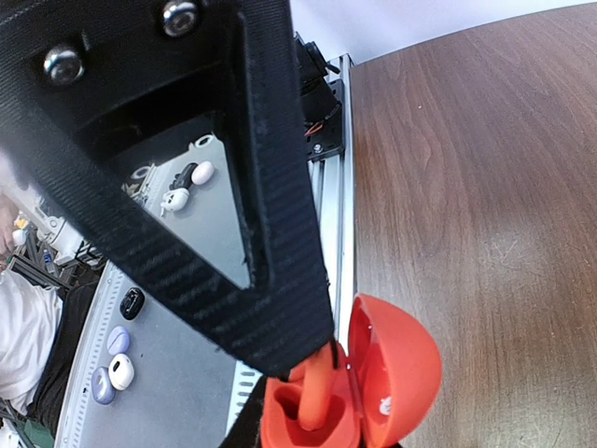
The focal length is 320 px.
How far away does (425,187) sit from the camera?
318 millimetres

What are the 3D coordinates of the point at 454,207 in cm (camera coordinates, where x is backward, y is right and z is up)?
(-28.7, 14.9, 1.4)

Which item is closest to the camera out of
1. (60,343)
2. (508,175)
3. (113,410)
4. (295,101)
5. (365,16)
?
(295,101)

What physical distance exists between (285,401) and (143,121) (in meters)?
0.077

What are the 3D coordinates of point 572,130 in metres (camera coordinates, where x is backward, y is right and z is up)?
(-0.250, 0.296, 0.101)

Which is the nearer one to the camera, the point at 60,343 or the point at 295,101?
the point at 295,101

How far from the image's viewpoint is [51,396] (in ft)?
1.617

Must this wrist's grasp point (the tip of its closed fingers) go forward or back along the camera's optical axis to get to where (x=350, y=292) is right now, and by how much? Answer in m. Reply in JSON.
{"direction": "forward", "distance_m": 0.202}

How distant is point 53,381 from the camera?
51.8 cm

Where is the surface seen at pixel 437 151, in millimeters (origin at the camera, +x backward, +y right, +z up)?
(-336, 155, 81)

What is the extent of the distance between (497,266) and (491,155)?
0.429 feet

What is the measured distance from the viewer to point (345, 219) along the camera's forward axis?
34.9cm

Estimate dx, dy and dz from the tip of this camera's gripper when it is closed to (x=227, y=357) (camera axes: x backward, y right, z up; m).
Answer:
(-0.227, -0.085, -0.094)

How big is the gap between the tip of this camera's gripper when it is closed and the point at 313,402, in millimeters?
38

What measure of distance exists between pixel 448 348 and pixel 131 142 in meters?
0.248

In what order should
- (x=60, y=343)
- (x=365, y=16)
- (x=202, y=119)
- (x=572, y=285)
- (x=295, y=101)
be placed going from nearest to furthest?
1. (x=295, y=101)
2. (x=202, y=119)
3. (x=572, y=285)
4. (x=365, y=16)
5. (x=60, y=343)

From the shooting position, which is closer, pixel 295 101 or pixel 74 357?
pixel 295 101

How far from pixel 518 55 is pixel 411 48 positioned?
201 millimetres

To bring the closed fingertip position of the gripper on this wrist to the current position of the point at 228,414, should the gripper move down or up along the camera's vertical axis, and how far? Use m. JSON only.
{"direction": "down", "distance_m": 0.142}

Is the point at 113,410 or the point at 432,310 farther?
the point at 113,410

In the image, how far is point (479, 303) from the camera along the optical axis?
0.225 m

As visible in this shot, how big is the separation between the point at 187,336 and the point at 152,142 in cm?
35.4

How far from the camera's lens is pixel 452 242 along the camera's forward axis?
268mm

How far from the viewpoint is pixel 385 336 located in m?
0.063

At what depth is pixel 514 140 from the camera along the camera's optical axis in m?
0.287

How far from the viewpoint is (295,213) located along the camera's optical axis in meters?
0.051
